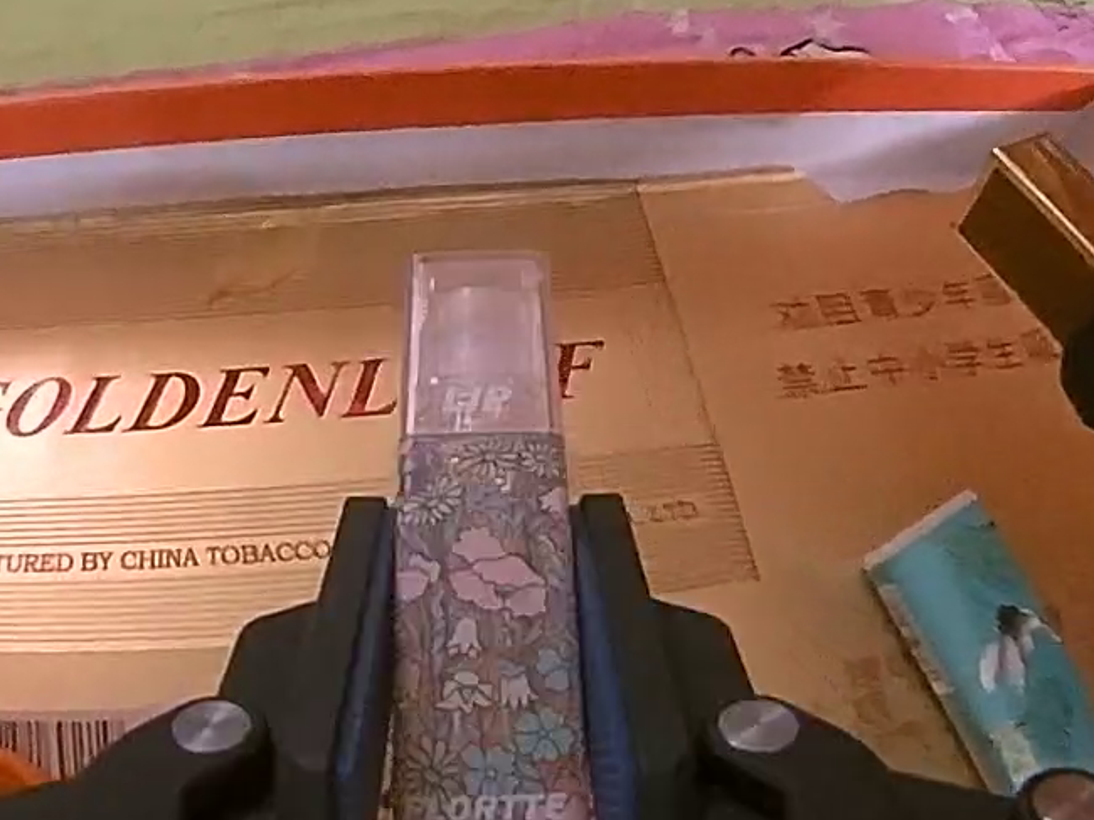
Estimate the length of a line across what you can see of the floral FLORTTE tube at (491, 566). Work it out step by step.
True span: about 1.9 cm
Edge pixels: (397, 574), (571, 561)
Span in pixels = sqrt((571 - 397)^2 + (574 - 561)^2) = 174 px
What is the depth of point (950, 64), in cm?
19.2
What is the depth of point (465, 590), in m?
0.105
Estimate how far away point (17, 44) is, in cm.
21.8
